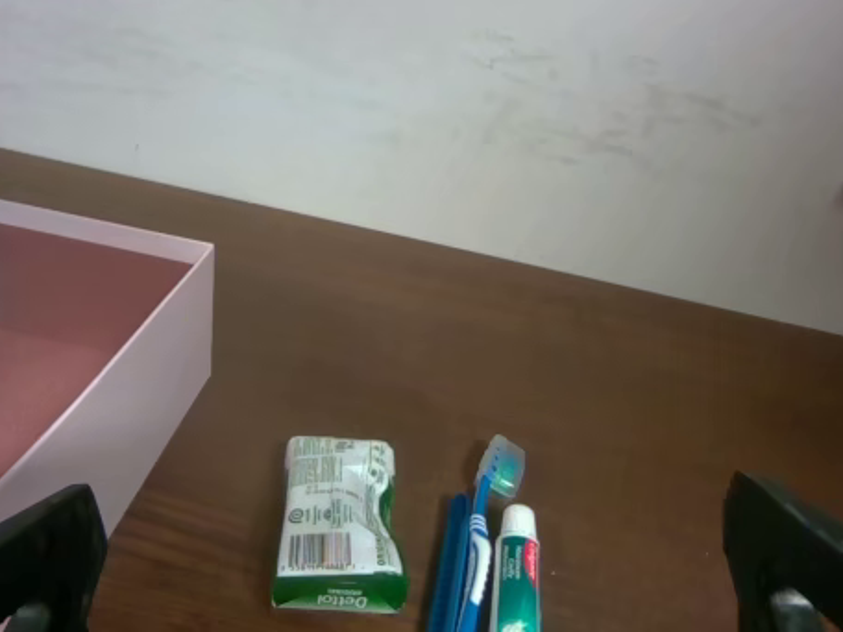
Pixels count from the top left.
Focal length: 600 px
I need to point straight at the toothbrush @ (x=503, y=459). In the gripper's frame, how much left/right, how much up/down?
6.3 centimeters right; 15.5 centimeters down
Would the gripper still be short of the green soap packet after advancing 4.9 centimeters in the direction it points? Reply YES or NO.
YES
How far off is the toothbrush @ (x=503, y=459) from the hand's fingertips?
26.3 centimeters
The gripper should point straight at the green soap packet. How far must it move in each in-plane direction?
2.1 centimeters left; 12.9 centimeters down
